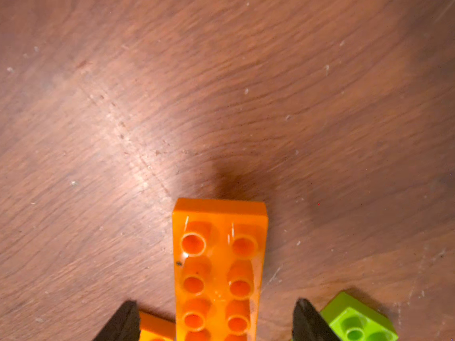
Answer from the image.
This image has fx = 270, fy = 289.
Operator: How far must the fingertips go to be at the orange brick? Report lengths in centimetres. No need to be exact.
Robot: 2 centimeters, roughly.
